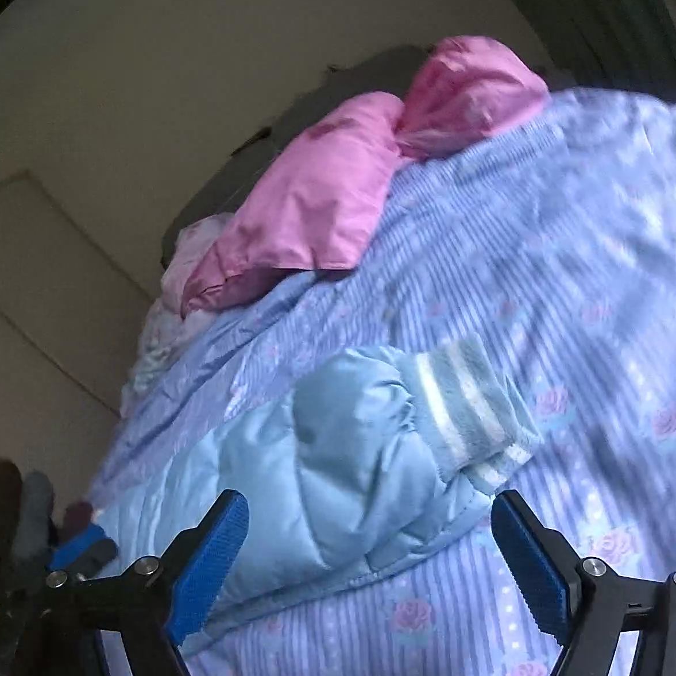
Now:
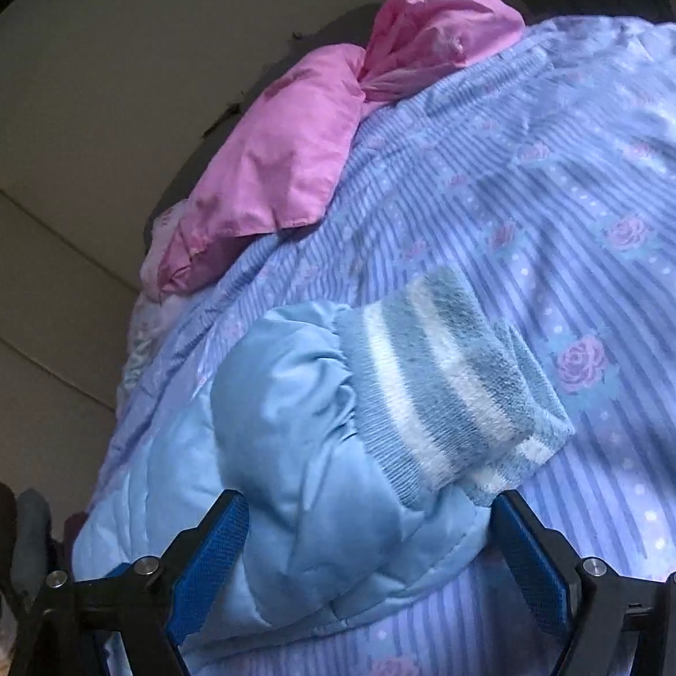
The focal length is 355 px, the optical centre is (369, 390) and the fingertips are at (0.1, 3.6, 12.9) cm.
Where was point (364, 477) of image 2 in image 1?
[420, 454]
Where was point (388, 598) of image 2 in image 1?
[410, 553]
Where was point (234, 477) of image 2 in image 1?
[321, 457]
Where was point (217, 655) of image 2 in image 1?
[247, 617]
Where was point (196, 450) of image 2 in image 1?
[279, 443]
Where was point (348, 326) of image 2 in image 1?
[406, 366]
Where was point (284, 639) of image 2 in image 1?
[322, 592]
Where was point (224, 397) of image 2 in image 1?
[317, 404]
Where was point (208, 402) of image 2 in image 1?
[289, 409]
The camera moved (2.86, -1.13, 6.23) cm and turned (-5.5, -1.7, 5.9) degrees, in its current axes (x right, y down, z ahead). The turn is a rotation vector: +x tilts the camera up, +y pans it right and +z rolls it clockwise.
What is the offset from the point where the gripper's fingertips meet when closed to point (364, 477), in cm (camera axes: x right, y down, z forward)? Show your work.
In image 1: (420, 454)
Lens distortion: small
With the camera's turn undone = (420, 454) rotated by (5.5, 1.7, -5.9) degrees = (435, 414)
Disparity in x = 435 - 364 = 71 px
Pixels from centre = 435 - 369 = 66 px
Depth = (focal length · move right - pixels from centre · move ahead) / disparity = (355 · 2.86 - 66 · 6.23) / 71 = (1015.3 - 411.18) / 71 = 604.12 / 71 = 8.5 cm
Right of the camera = (x - centre x) · depth / focal length = (364 - 369) · 8.5 / 355 = -0.1 cm
Down from the camera = (y - centre y) · depth / focal length = (477 - 390) · 8.5 / 355 = 2.1 cm
Offset = (right, down, depth) - fingertips = (-0.1, 2.1, 8.5) - (0.1, 3.6, 12.9) = (-0.2, -1.5, -4.4) cm
Between the fingers? no
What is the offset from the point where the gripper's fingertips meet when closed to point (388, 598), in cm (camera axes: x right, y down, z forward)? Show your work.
In image 1: (410, 553)
Lens distortion: too large to triangulate
Estimated depth ≈ 11.0 cm
Right of the camera ≈ 0.7 cm
Down from the camera ≈ 7.4 cm
Offset = (right, down, depth) - fingertips = (0.7, 7.4, 11.0) - (0.1, 3.6, 12.9) = (0.6, 3.8, -1.9) cm
Between the fingers? no
